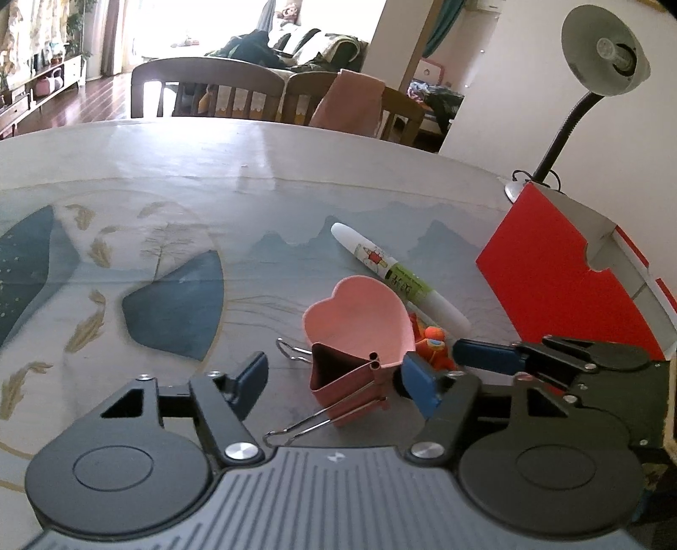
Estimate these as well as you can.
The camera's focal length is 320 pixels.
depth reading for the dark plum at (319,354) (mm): dark plum not visible
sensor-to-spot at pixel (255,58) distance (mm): 1543
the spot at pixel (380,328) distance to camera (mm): 191
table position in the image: (296,169)
